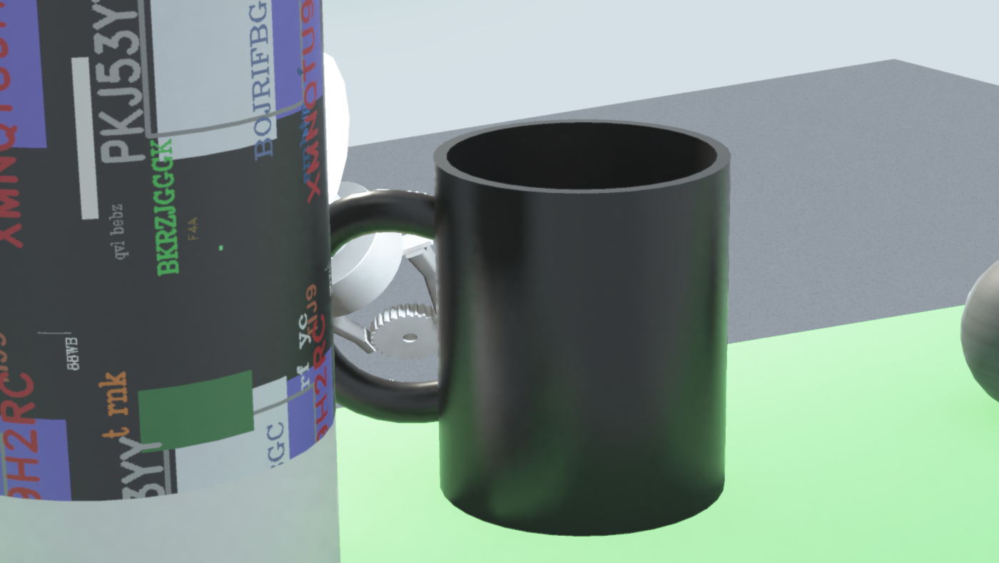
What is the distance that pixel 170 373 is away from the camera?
442 mm

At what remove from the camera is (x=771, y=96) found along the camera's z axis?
6826mm

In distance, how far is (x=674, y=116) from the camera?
6.60 metres

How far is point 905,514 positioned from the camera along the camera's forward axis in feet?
1.76

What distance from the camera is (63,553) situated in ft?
1.48

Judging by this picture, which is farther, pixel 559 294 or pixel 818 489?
pixel 818 489

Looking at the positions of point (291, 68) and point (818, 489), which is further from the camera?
point (818, 489)

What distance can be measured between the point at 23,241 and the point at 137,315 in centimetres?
2.4

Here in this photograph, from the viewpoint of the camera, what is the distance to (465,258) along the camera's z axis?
1.711ft

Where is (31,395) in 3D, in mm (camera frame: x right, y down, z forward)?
(-87, 21, 441)

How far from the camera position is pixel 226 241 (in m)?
0.44

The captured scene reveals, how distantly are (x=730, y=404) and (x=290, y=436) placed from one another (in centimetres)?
17.4

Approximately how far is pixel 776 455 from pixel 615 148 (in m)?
0.08

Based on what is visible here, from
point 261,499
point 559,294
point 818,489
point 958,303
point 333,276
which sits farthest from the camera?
point 958,303

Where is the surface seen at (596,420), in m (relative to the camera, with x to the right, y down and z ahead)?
(0.021, 0.030, 0.519)

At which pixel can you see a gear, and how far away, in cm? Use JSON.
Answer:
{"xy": [405, 331], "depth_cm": 164.1}

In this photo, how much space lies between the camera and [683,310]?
52.0cm

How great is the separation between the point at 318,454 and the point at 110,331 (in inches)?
2.28
